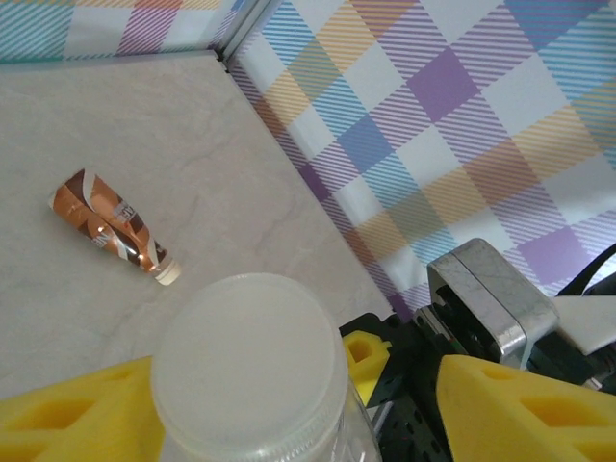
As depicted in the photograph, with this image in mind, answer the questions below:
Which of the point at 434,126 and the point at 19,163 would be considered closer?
the point at 19,163

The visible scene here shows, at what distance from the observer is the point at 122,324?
1.427 feet

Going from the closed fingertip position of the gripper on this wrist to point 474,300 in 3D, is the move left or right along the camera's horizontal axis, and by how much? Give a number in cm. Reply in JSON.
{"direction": "right", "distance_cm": 6.1}

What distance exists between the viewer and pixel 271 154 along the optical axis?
734 mm

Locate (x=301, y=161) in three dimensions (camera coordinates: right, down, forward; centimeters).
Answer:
(-0.2, -15.7, 83.5)

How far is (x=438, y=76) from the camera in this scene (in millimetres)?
624

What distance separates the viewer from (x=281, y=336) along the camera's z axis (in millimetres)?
76

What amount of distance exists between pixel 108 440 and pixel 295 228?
0.631 meters

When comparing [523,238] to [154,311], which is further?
[523,238]

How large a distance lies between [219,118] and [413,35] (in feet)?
1.178

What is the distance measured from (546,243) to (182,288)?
1.958 feet

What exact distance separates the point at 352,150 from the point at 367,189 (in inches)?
3.29

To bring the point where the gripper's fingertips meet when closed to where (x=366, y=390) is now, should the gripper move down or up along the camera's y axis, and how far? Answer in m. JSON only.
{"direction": "down", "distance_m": 0.041}

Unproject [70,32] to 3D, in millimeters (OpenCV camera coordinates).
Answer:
(-319, -275, 514)

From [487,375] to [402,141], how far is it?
66.9 centimetres

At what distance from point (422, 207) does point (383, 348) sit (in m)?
0.595

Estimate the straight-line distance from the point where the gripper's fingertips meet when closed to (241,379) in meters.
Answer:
0.027

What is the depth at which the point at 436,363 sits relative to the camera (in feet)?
0.576

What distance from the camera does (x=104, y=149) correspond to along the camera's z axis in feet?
1.678

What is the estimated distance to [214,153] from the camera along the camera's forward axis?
638 mm

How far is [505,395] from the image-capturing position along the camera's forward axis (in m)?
0.068

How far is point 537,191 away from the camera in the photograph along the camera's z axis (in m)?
0.617

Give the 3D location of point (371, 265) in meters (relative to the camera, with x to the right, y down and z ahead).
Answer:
(0.154, 0.074, 0.851)

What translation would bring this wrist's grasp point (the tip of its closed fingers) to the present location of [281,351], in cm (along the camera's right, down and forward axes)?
(-0.5, -1.2, -1.9)

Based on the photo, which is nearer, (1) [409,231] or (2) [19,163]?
(2) [19,163]

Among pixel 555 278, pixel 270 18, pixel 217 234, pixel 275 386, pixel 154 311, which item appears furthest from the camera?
pixel 270 18

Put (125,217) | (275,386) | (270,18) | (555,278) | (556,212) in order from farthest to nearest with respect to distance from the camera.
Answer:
(270,18) → (555,278) → (556,212) → (125,217) → (275,386)
